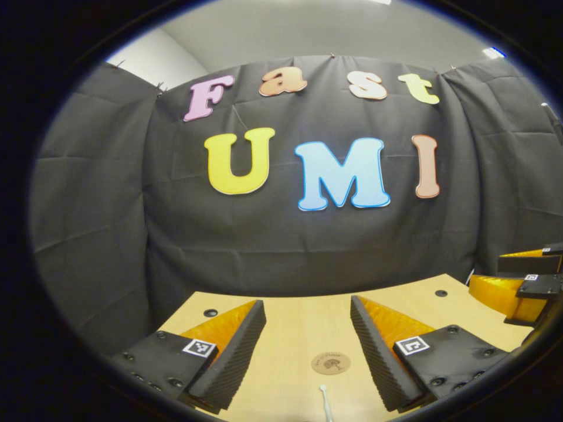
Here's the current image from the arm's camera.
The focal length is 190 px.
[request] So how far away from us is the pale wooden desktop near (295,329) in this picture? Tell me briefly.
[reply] About 51.1 cm from the camera.
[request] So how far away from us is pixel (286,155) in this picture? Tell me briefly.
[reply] About 86.6 cm from the camera.
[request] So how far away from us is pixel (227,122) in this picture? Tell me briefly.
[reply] About 91.6 cm from the camera.
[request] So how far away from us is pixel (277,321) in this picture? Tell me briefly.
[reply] About 56.3 cm from the camera.
